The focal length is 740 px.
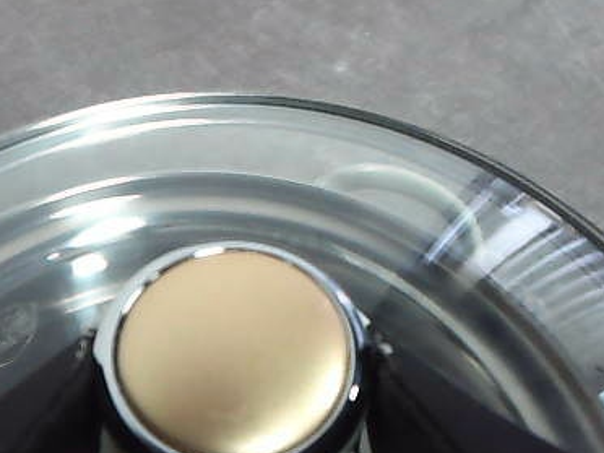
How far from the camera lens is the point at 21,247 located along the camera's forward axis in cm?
18.4

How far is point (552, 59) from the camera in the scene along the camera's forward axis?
54.0 centimetres

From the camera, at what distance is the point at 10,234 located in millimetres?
184

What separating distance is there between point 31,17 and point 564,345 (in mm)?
489

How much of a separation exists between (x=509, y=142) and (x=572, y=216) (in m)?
0.302

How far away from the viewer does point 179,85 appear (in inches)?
19.88

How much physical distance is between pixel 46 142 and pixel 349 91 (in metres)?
0.338

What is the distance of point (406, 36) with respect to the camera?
0.550 m

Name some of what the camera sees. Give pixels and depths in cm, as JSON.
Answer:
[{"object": "lid", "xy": [28, 299], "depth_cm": 18.1}, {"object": "round knob", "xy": [236, 359], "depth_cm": 10.9}]

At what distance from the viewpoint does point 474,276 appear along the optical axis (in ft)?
0.619

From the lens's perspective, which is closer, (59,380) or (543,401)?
(59,380)

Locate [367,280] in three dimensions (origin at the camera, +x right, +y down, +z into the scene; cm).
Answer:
(1.7, 1.4, 19.3)

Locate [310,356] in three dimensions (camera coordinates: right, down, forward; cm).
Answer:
(0.1, 1.9, 11.1)

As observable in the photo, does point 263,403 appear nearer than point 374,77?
Yes

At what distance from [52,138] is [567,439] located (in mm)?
146

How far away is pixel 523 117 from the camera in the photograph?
1.641ft

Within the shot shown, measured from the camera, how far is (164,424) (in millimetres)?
103

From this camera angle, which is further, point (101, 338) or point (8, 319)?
point (8, 319)
